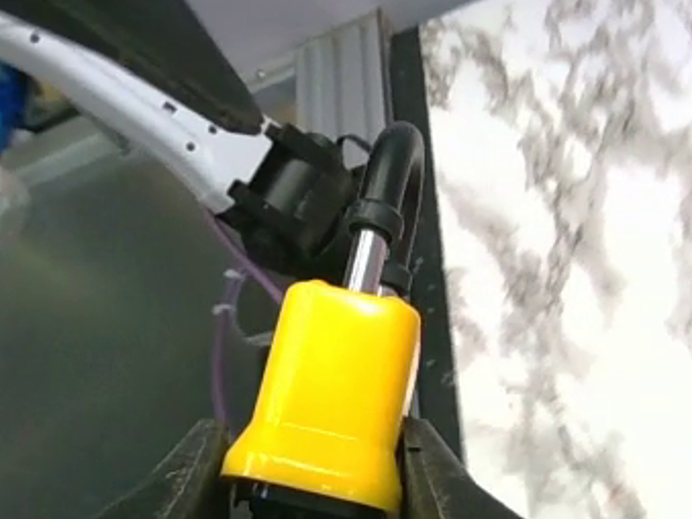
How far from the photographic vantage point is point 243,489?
119 mm

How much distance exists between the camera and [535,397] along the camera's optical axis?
52.4cm

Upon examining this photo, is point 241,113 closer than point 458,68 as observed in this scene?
Yes

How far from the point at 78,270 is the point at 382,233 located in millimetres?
735

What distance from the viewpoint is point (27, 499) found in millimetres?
687

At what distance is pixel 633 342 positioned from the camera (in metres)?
0.51

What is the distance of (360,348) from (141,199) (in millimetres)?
741

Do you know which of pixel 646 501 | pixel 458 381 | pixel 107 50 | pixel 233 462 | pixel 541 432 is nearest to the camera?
pixel 233 462

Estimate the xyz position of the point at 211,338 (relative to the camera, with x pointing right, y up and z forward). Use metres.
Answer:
(-0.116, -0.068, 0.686)

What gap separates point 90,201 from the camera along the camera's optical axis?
0.87m

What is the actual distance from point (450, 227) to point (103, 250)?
378 millimetres

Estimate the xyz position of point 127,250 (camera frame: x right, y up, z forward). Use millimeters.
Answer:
(-216, 8, 798)

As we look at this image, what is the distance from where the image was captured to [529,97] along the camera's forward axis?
660 millimetres

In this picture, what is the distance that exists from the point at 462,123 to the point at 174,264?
0.960ft

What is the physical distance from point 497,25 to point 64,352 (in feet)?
1.64

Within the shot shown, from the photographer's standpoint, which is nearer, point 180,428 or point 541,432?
point 541,432

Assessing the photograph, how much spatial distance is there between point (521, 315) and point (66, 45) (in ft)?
1.12

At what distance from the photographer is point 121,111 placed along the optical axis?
505 mm

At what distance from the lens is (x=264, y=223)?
53.2 centimetres

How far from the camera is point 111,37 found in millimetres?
201

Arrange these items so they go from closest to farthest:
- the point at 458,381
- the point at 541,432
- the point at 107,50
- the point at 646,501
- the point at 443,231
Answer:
the point at 107,50 → the point at 646,501 → the point at 541,432 → the point at 458,381 → the point at 443,231

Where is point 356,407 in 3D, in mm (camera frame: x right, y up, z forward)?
(2, -23, 121)

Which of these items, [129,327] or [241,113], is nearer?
[241,113]
